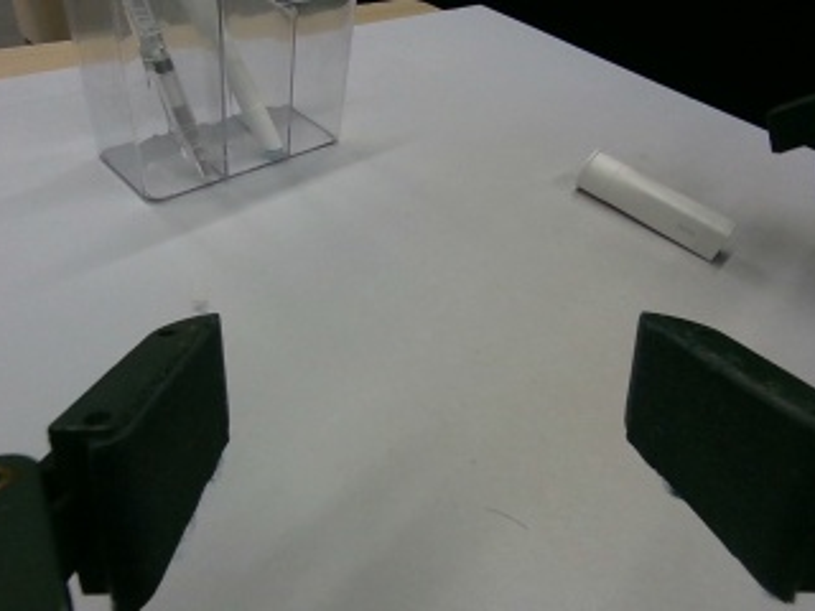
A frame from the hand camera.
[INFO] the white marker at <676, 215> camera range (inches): 12.1
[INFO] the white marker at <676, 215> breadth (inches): 0.9
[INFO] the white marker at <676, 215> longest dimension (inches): 3.4
